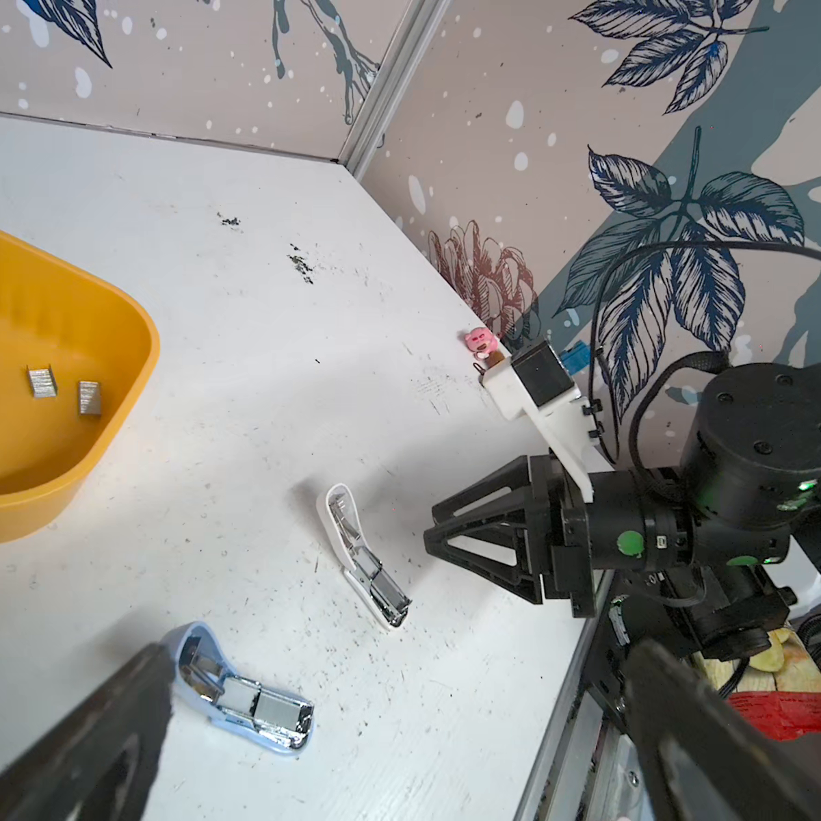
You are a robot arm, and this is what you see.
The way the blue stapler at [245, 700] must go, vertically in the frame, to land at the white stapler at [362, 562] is up.
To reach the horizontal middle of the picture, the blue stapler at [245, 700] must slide right.
